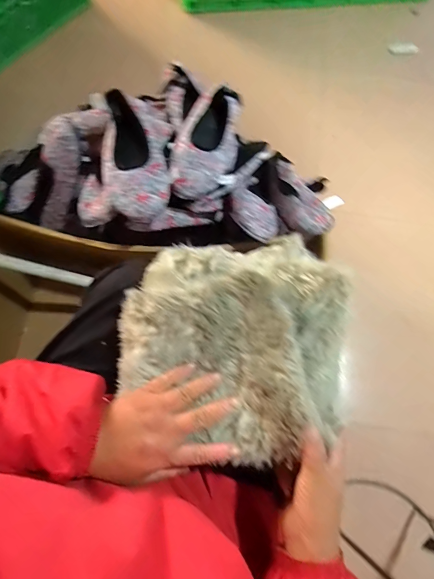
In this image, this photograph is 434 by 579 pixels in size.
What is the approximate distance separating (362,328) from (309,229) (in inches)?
21.92

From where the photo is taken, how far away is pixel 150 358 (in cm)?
41.1

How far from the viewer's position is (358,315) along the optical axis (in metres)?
1.117

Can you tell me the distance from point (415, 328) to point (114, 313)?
91.2 cm

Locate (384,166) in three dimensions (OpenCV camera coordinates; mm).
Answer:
(566, -414, 1192)

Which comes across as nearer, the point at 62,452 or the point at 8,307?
the point at 62,452

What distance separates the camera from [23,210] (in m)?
0.789

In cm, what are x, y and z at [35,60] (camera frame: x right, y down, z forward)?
(-63.6, -80.2, 123.7)

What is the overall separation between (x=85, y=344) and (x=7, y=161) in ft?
2.188

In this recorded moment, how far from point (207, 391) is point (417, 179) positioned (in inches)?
44.84

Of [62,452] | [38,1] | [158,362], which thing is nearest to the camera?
[62,452]

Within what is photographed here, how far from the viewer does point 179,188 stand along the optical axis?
2.083 feet

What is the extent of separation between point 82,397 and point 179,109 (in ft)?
1.916

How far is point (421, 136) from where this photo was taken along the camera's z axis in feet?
3.986

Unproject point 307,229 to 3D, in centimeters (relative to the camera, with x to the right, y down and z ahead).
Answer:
(17.3, -11.5, 67.4)

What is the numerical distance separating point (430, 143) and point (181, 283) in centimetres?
120.6

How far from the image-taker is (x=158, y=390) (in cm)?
39.0

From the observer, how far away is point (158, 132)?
0.660 meters

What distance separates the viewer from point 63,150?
2.210 feet

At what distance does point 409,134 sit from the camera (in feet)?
3.997

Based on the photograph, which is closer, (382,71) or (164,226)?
(164,226)

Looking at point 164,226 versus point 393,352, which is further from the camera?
point 393,352

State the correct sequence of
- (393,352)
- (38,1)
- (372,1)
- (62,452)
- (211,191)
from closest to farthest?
(62,452) < (211,191) < (393,352) < (38,1) < (372,1)
